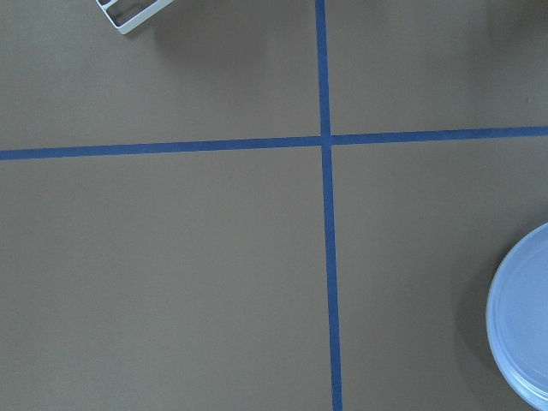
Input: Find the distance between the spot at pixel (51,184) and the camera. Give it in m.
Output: 0.405
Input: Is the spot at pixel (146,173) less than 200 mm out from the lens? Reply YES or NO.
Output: NO.
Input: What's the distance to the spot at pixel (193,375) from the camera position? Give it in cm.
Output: 40.1
